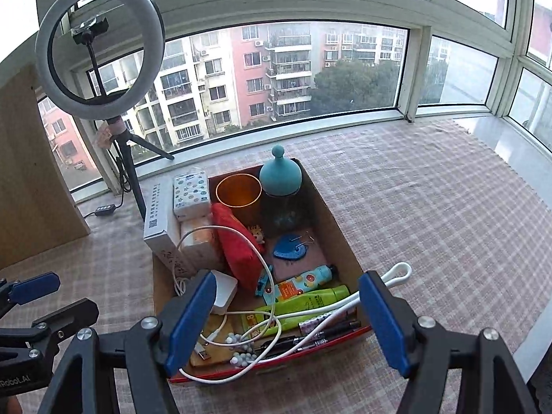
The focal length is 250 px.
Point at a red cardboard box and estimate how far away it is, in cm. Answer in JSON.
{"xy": [337, 237], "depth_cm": 32.5}
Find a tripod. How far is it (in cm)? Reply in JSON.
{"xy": [126, 154], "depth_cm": 39.2}
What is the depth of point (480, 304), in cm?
30.0
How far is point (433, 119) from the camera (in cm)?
73.3
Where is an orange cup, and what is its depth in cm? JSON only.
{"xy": [238, 193], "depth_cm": 41.1}
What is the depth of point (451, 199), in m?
0.465
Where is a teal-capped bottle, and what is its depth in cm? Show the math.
Position in the image: (280, 177)
Endpoints: (263, 164), (301, 185)
Size in pixels = √((301 − 263)² + (185 − 164)²) = 43 px
Real size ≈ 6.3 cm
Distance from the camera = focal length × real size / size in pixels = 250 × 6.3 / 43 = 36.6 cm
